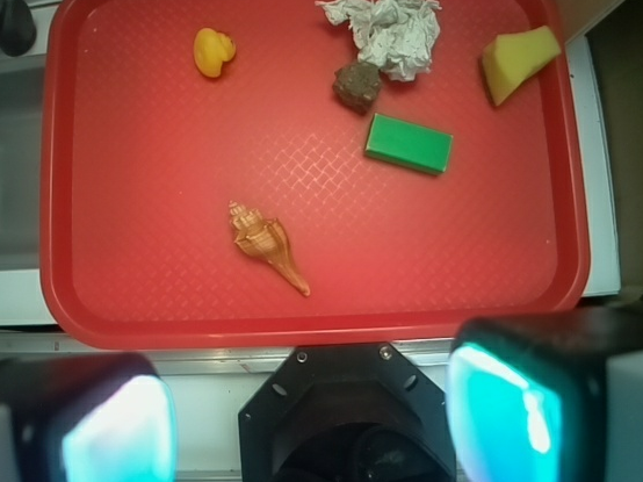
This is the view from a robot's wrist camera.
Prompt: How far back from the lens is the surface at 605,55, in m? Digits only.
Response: 0.294

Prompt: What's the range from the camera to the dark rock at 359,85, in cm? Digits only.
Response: 27.3

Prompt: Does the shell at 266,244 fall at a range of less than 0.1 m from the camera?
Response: No

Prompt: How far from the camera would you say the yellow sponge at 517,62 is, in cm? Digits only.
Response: 27.8

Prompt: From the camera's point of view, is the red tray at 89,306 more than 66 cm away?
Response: No

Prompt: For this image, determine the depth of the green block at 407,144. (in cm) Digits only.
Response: 28.1

